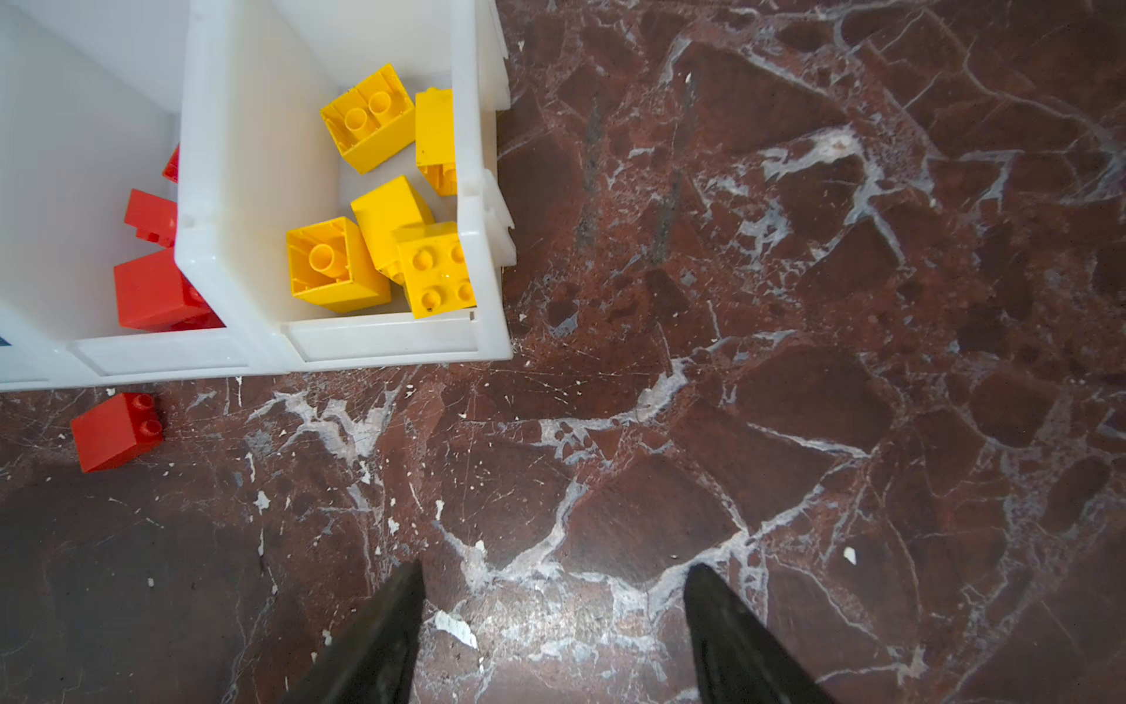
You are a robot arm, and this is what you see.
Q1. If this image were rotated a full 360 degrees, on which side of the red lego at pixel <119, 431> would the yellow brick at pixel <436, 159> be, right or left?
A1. right

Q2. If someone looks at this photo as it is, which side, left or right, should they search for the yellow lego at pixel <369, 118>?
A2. left

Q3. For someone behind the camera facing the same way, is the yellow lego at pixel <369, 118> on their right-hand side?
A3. no

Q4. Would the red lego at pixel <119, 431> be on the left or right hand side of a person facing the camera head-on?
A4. right

